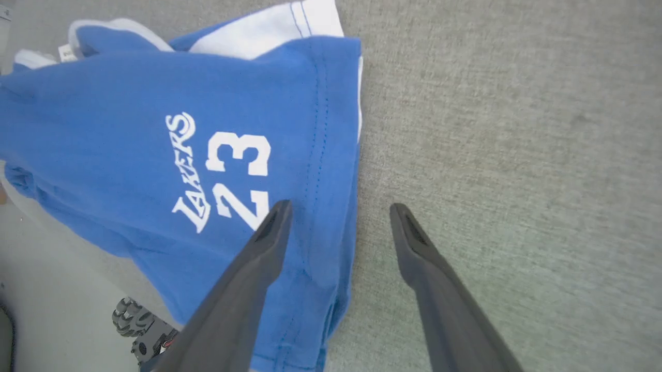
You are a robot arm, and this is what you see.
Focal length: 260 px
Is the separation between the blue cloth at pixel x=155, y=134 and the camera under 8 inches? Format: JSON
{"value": true}
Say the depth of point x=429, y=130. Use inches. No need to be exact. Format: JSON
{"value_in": 4}
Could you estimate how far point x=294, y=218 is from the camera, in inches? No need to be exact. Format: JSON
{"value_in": 5}
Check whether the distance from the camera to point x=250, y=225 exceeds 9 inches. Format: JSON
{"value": false}
